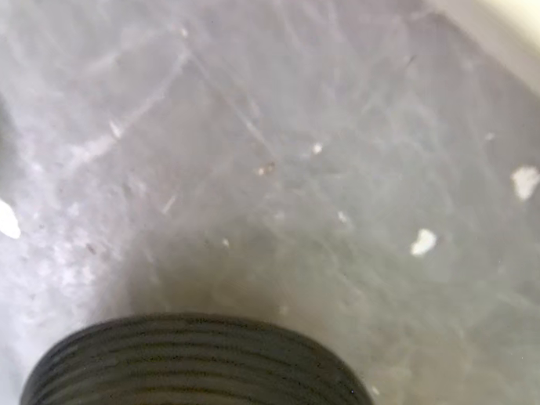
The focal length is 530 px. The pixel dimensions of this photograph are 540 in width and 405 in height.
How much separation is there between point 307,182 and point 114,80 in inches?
1.45

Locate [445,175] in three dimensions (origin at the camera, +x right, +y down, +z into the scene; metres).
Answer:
(0.028, -0.004, 0.095)

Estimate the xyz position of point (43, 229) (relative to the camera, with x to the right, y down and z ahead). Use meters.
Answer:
(-0.043, 0.005, 0.093)

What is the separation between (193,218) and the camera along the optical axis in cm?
9.4

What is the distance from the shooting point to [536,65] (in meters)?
0.090

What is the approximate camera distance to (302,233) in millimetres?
96

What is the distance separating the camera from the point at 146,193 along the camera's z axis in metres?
0.093

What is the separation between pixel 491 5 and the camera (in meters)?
0.087

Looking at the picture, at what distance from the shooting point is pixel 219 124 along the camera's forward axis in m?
0.090

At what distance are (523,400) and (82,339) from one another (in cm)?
8.1

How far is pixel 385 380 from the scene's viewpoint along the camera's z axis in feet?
0.340

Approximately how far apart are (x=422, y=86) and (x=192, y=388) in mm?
57

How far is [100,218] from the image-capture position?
3.67 inches

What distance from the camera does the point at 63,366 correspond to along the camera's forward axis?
78 millimetres

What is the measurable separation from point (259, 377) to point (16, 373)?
0.186 ft

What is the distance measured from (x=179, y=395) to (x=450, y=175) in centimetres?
5.6

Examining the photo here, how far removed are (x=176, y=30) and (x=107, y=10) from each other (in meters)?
0.012

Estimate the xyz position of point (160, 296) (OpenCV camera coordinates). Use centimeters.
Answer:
(-2.1, 1.7, 9.7)
